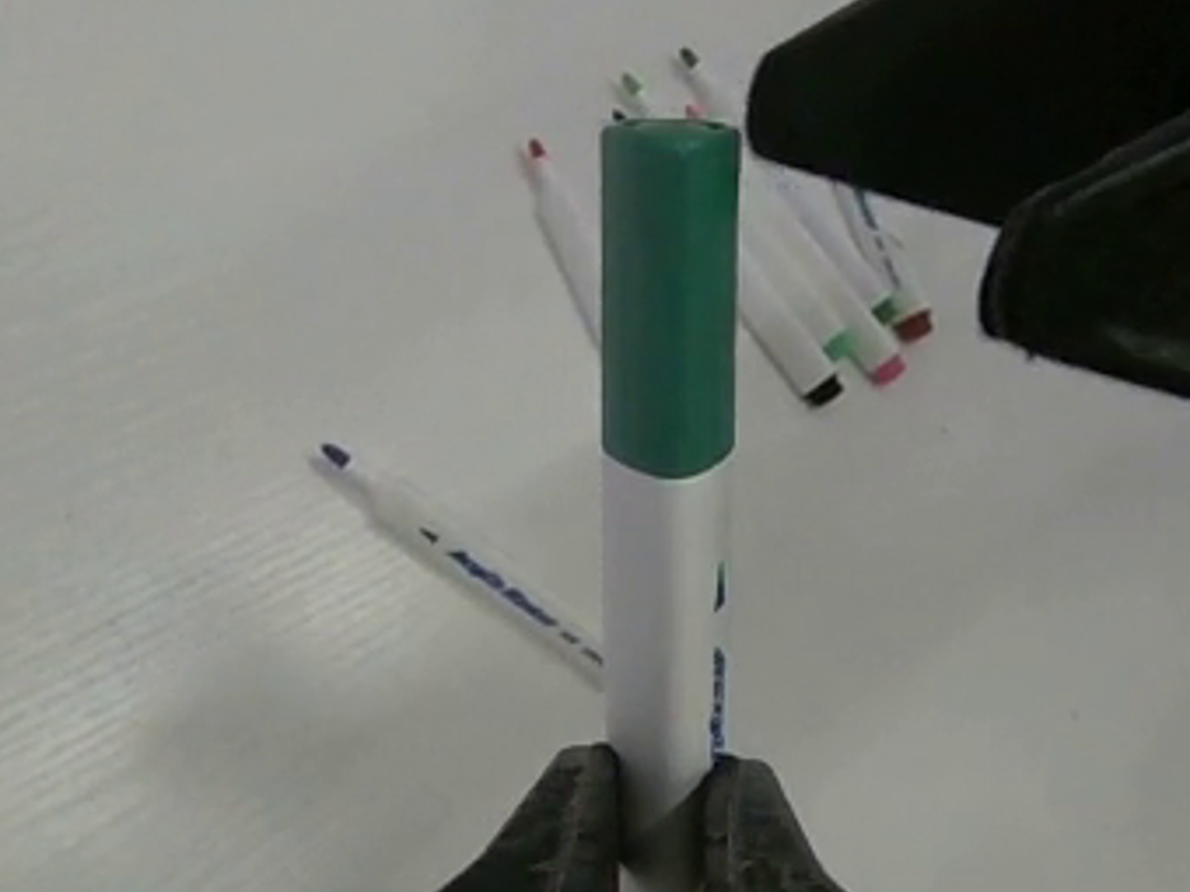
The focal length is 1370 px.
Q1. Which is nearest the camera out of the single blue-tipped pen and the green cap? Format: JSON
A1. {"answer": "green cap"}

Q2. Looking at the green cap, how wide is it? Measure in metres. Format: JSON
A2. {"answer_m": 0.012}

Q3. How long is the green cap at its longest point? Measure in metres. Format: JSON
A3. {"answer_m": 0.031}

Q4. How far are the green cap at [670, 295] and the single blue-tipped pen at [467, 568] from each other? Measure in metres. Format: JSON
A4. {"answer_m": 0.241}

